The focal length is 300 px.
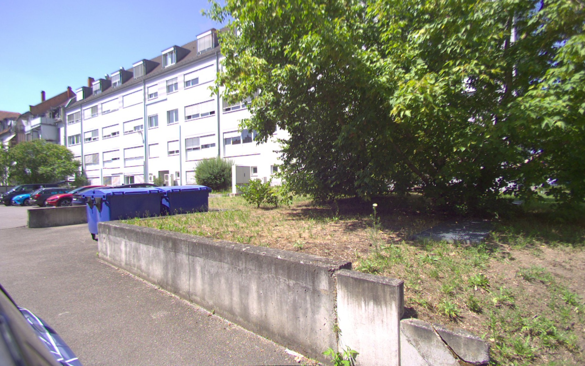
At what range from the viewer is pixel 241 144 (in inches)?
1152

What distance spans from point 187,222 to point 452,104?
4.33 metres

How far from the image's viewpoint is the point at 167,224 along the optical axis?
5.31m

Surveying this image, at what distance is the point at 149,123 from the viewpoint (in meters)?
33.2

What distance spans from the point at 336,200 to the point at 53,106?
2649 inches

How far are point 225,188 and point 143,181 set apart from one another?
17781 mm

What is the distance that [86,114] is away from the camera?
41745 millimetres

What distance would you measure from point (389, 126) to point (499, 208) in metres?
2.66

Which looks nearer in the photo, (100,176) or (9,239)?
(9,239)

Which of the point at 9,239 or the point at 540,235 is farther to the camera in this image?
the point at 9,239

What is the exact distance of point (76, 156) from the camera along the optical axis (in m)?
43.5

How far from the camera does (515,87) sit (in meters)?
4.77

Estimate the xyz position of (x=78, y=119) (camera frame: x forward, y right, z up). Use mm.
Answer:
(43115, -29727, 8638)

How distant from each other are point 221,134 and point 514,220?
79.6 ft

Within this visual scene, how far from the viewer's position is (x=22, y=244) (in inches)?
313

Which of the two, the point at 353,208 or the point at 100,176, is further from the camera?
the point at 100,176

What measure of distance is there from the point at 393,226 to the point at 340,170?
1868 mm

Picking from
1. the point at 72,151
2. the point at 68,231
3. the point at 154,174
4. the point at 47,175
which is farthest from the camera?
the point at 72,151

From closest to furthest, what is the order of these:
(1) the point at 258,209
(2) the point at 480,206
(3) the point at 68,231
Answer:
(2) the point at 480,206, (1) the point at 258,209, (3) the point at 68,231

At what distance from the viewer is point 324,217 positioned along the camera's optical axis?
18.7ft

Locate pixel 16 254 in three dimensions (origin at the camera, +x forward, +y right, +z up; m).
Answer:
(6.83, -6.10, -1.59)

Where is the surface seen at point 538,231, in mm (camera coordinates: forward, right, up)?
(3832, 3163, -612)

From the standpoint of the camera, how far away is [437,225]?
14.1ft
